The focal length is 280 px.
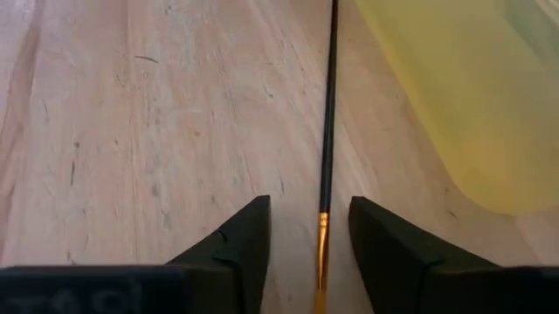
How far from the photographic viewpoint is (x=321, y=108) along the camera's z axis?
0.106 metres

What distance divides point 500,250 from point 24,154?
156 mm

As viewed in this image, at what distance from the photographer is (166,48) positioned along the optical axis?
119 mm

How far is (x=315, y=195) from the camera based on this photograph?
9.1 cm

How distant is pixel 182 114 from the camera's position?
0.334 ft

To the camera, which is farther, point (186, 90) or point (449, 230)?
point (186, 90)

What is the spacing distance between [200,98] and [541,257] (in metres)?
0.125

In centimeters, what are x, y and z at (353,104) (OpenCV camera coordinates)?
(2.7, -2.1, 10.6)

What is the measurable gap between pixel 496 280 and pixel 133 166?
9.6cm

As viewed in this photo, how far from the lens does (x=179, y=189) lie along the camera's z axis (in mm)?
90

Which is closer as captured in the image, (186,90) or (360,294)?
(360,294)

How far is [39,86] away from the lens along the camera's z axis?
0.356 ft

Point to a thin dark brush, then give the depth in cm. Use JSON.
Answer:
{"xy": [327, 131], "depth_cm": 10.1}

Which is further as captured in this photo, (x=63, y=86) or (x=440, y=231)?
(x=63, y=86)

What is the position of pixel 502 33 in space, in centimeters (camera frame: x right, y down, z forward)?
(10.1, -5.7, 12.8)

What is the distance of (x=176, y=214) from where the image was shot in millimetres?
86

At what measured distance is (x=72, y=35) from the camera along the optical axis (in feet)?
0.392

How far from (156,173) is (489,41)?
0.492 ft
